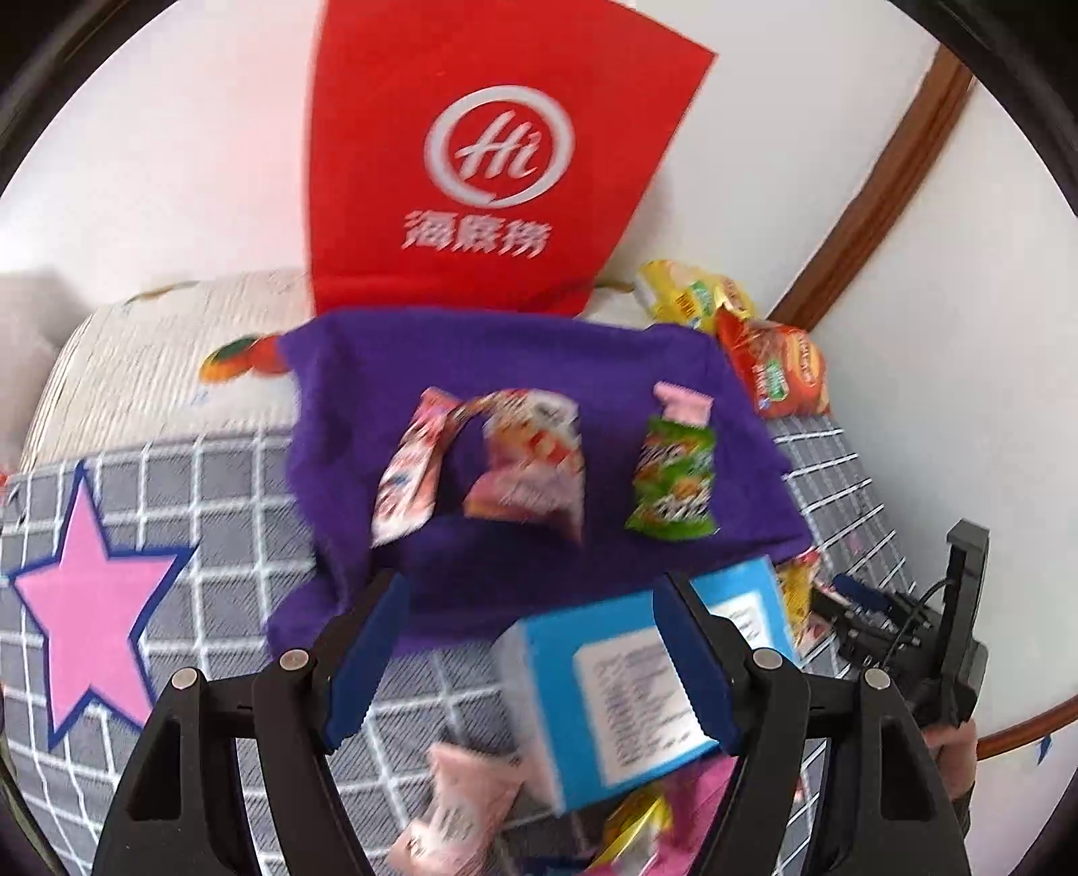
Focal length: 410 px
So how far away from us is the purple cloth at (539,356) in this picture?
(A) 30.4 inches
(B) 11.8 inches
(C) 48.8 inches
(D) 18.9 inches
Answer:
(B)
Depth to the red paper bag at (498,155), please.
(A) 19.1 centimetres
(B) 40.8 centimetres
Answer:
(A)
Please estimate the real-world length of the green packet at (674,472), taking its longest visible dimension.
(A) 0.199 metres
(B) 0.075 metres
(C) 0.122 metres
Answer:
(B)
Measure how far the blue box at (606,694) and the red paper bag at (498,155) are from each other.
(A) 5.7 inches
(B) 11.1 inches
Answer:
(B)
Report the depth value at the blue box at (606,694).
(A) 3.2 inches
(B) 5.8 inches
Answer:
(B)
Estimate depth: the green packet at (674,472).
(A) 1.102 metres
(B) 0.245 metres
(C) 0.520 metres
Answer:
(B)
